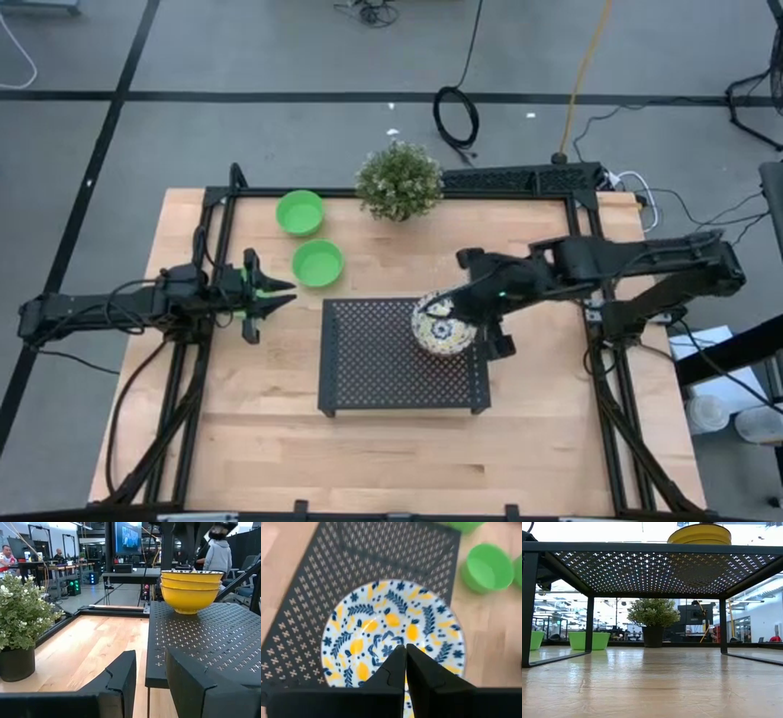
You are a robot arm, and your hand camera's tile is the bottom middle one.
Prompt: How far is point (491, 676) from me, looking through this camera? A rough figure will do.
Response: approx. 39 cm

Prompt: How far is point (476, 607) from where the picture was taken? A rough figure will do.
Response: approx. 44 cm

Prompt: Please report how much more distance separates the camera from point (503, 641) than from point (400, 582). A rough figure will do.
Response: approx. 25 cm

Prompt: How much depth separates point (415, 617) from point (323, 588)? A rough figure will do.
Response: approx. 17 cm

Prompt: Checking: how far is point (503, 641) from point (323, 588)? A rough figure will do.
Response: approx. 43 cm

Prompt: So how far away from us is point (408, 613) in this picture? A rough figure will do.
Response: approx. 19 cm

